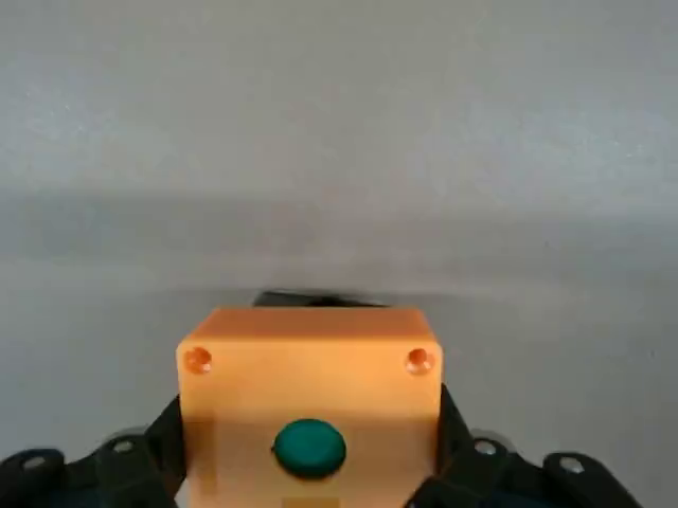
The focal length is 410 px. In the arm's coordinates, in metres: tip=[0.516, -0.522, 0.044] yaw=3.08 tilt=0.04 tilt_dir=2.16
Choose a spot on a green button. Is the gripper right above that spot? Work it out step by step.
Green button: at (307, 447)
Where the gripper would land: (319, 393)
Error right in the image ≈ -0.002 m
Error up in the image ≈ 0.001 m
Image right, in the arm's axes = (cos(yaw), sin(yaw)) = (cos(3.08), sin(3.08)) = (-0.998, 0.062)
Image up, in the arm's axes = (-sin(yaw), cos(yaw)) = (-0.062, -0.998)
Move = error right * image right + error up * image up = -0.002 * (-0.998, 0.062) + 0.001 * (-0.062, -0.998) = (0.002, -0.001) m
Target = tip + move = (0.516, -0.522) + (0.002, -0.001) = (0.518, -0.523) m
Length of the move = sqrt(0.002^2 + (-0.001)^2) = 0.002 m
Lined up (within 0.02 m)? 0.002 < 0.02, so yes
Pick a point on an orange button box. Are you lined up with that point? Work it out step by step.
Orange button box: at (309, 372)
Where the gripper would land: (319, 393)
Error right in the image ≈ 0.000 m
Error up in the image ≈ 0.024 m
Image right, in the arm's axes = (cos(yaw), sin(yaw)) = (cos(3.08), sin(3.08)) = (-0.998, 0.062)
Image up, in the arm's axes = (-sin(yaw), cos(yaw)) = (-0.062, -0.998)
Move = error right * image right + error up * image up = 0.000 * (-0.998, 0.062) + 0.024 * (-0.062, -0.998) = (-0.001, -0.024) m
Target = tip + move = (0.516, -0.522) + (-0.001, -0.024) = (0.515, -0.546) m
Length of the move = sqrt((-0.001)^2 + (-0.024)^2) = 0.024 m
Lined up (within 0.02 m)? 0.024 >= 0.02, so no
